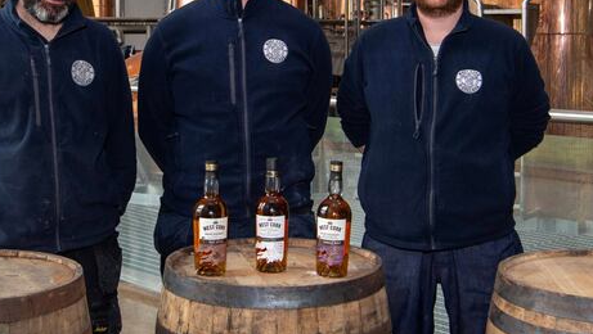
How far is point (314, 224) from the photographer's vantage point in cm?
254

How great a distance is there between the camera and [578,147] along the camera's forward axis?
3585 millimetres

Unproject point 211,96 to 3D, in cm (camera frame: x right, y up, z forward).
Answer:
(-21, 17, 238)

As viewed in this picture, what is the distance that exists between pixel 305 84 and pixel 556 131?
4429mm

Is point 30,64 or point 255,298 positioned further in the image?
point 30,64

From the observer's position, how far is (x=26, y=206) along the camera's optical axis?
2271 mm

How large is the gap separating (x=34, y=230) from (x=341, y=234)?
80 centimetres

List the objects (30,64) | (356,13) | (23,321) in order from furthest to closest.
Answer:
(356,13), (30,64), (23,321)

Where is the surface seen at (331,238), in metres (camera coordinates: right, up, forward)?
(0.07, -0.14, 1.89)

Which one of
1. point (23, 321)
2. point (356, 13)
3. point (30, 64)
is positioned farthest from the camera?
point (356, 13)

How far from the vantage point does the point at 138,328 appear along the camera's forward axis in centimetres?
389

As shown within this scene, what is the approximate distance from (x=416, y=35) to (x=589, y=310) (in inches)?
35.4

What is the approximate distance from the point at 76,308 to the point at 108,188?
2.09 ft

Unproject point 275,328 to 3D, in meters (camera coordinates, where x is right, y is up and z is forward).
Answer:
(-0.04, -0.28, 1.75)

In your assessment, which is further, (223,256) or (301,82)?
(301,82)

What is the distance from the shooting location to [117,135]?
249 centimetres

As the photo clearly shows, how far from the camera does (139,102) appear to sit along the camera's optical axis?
8.22ft

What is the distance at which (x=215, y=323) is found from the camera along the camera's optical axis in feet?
5.82

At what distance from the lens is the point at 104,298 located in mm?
2465

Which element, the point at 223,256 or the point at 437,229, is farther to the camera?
the point at 437,229

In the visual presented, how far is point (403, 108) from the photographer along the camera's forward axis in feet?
7.74

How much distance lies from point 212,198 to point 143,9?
610 inches

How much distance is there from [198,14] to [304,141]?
41 cm
